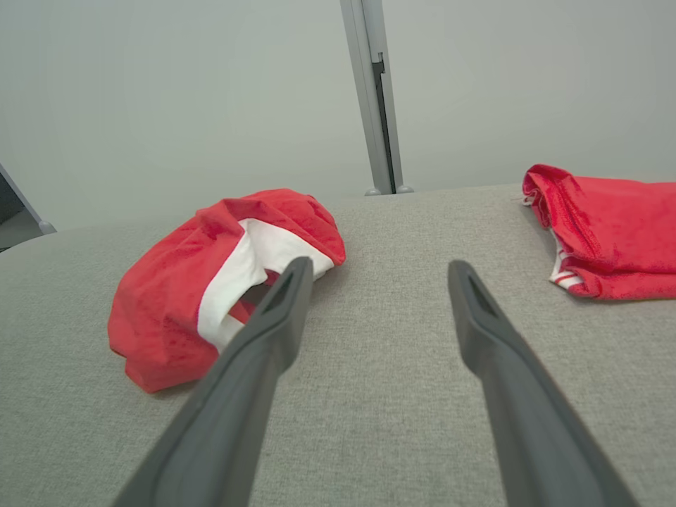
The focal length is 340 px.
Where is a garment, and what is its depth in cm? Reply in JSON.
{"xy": [180, 314], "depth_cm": 19.8}
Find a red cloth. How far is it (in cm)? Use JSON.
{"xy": [659, 240], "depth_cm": 25.3}
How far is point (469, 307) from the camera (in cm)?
8.6
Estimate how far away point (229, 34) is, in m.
0.605
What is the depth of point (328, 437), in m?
0.190
